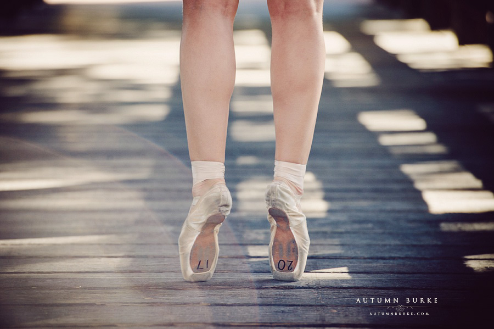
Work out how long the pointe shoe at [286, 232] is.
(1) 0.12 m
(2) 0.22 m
2
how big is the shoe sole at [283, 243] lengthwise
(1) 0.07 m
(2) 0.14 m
2
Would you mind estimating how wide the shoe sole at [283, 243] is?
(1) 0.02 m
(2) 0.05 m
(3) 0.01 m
2
